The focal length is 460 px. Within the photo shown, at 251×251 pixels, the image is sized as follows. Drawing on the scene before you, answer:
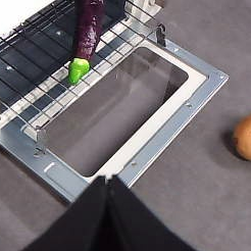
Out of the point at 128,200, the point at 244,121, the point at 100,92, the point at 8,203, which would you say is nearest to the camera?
the point at 128,200

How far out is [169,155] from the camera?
0.614 meters

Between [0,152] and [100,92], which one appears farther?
[100,92]

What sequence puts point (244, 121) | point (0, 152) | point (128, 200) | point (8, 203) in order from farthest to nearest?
point (244, 121), point (0, 152), point (8, 203), point (128, 200)

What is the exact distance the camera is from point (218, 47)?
29.33 inches

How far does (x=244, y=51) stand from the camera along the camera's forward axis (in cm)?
74.7

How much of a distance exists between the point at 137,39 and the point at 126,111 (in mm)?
109

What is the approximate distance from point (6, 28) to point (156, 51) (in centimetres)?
28.9

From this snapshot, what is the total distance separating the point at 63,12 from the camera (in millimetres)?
703

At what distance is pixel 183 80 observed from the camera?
2.132 ft

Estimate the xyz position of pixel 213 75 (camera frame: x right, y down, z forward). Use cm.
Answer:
(12.2, -6.9, 64.3)

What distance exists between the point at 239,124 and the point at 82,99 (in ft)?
0.704

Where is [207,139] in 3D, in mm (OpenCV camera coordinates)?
(112, 18, 638)

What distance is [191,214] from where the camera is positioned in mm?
571

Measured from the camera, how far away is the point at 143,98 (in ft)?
2.172

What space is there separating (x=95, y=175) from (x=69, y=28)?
263 mm

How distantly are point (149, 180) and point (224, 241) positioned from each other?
11.3 cm

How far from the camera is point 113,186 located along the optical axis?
0.122 m

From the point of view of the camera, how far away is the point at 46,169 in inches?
20.64

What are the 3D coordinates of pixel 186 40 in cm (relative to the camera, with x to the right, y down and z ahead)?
(9.8, -13.7, 74.3)

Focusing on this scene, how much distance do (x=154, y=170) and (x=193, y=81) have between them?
5.38 inches

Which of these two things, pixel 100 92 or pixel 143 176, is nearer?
pixel 143 176

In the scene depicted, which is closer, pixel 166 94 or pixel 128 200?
pixel 128 200
